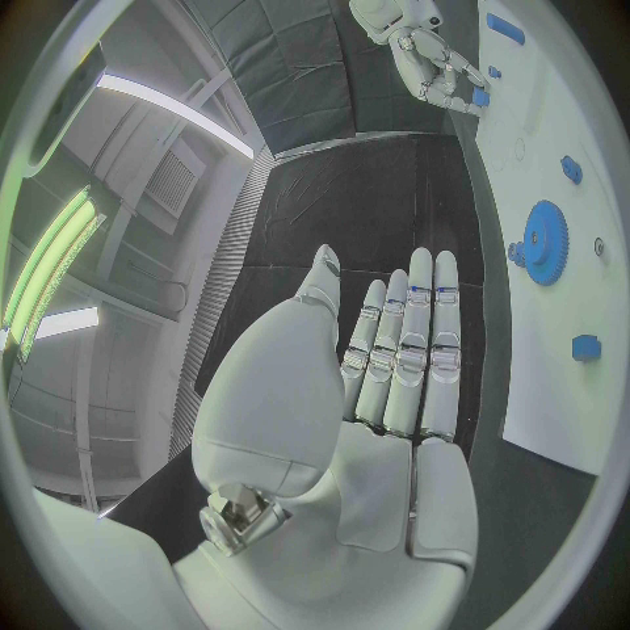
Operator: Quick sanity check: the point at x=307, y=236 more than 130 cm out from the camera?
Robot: Nope
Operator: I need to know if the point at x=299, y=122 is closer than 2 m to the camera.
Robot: Yep
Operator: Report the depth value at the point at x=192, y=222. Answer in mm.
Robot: 1680 mm
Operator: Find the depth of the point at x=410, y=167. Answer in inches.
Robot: 28.1 in
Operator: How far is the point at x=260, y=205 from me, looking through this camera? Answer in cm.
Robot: 120.9 cm
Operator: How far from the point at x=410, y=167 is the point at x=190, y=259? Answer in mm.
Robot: 2049 mm
